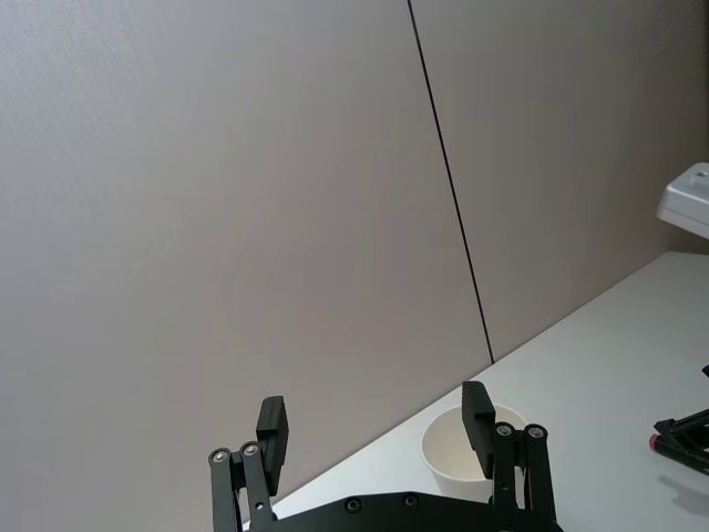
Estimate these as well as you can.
> Tell me how far into the scene pixel (458,227) sits, measured from the camera. Use cm.
55.8 cm
> Seen from the camera, which is farther off, pixel (188,164) or pixel (578,217)?
pixel (578,217)
> between pixel (129,436) and pixel (614,408) which is further from camera
pixel (614,408)
> Guess how far pixel (462,94) is from the lens. Use cm.
53.3 cm
